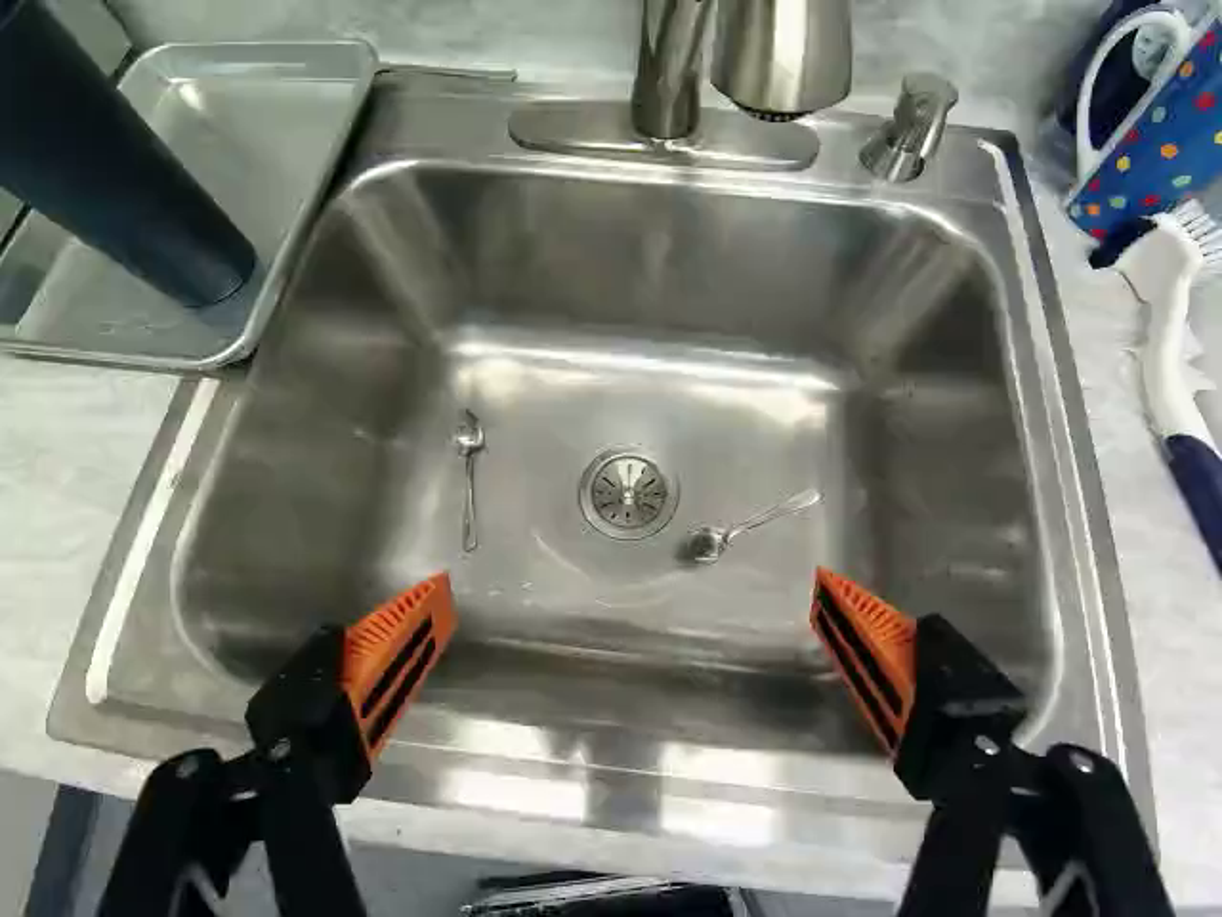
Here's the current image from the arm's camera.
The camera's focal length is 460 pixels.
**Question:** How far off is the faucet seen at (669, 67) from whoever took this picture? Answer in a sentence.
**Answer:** In camera coordinates, the faucet seen at (669, 67) has a depth of 0.309 metres.

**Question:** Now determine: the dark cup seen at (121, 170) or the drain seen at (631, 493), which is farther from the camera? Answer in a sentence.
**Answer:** Checking the dark cup seen at (121, 170) against the drain seen at (631, 493), the farther from the camera turns out to be the drain.

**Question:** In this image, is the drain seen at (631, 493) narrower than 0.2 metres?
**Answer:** Yes.

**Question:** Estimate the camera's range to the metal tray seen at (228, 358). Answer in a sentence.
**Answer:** From where the picture was taken, the metal tray seen at (228, 358) is about 0.288 metres away.

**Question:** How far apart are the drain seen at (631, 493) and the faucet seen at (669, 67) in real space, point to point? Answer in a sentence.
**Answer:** Measured in 3D, the distance from the drain seen at (631, 493) to the faucet seen at (669, 67) is 0.362 metres.

